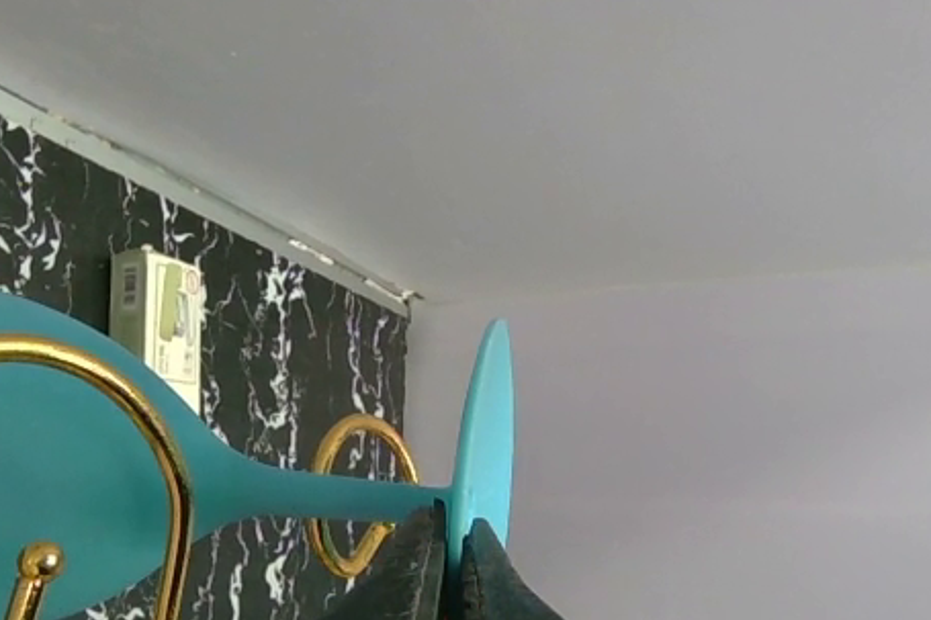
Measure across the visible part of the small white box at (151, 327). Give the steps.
Actual size ≈ 5.9 cm
Opposite edges: (111, 326), (201, 330)
Size in the image = √((201 − 111)² + (330 − 326)²) = 90 px
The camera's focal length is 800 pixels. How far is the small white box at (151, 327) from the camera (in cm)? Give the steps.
Distance = focal length × actual size / size in the image = 800 × 5.9 / 90 = 52.4 cm
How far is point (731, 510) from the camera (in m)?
0.818
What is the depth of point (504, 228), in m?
0.763
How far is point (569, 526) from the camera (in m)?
0.888
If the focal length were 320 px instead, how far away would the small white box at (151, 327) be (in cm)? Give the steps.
Distance = focal length × actual size / size in the image = 320 × 5.9 / 90 = 21.0 cm
